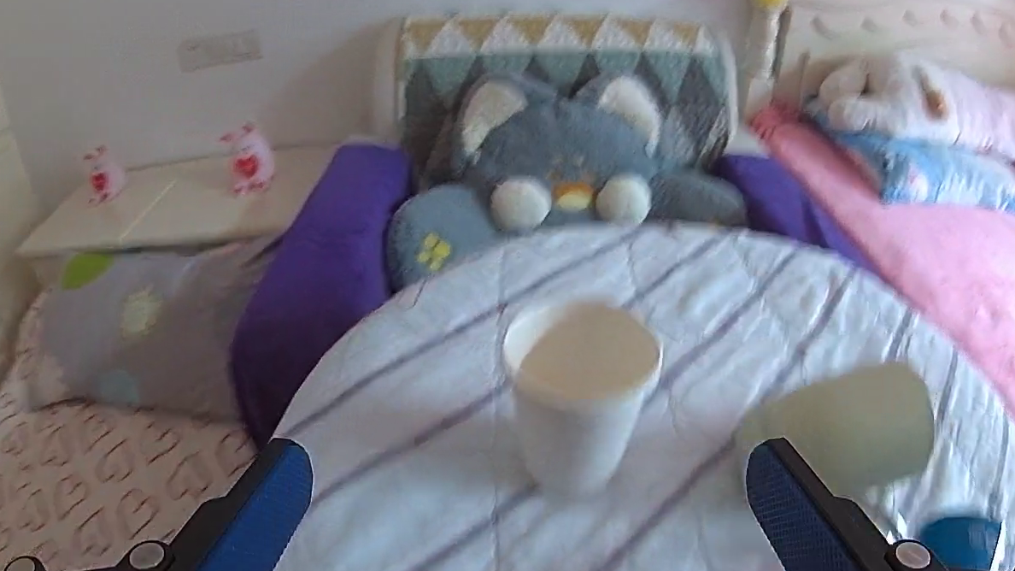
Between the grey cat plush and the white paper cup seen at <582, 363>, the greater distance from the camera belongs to the grey cat plush.
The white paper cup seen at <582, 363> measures 6.3 cm across.
